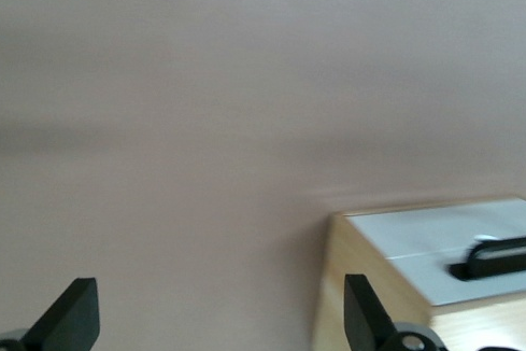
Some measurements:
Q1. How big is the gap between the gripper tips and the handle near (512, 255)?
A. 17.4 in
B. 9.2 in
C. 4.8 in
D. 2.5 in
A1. A

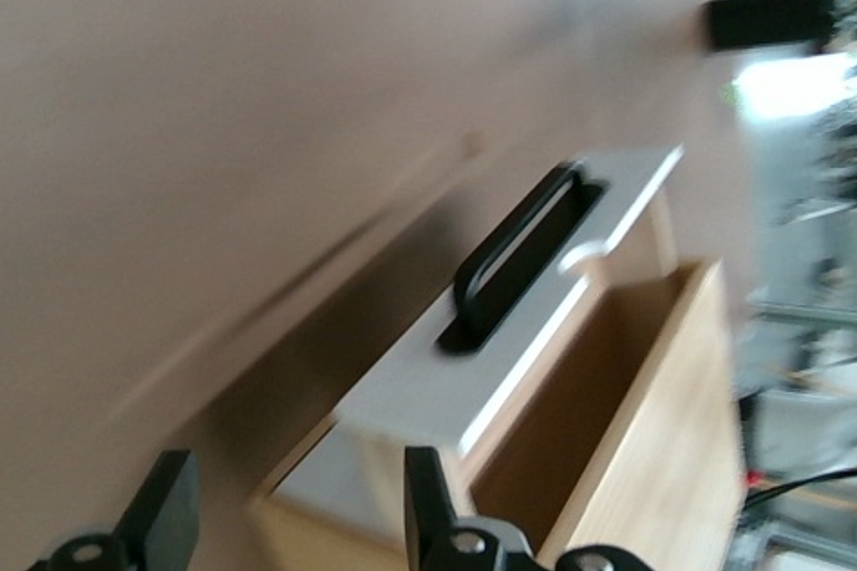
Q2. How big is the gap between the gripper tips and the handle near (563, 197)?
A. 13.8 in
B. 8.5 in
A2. A

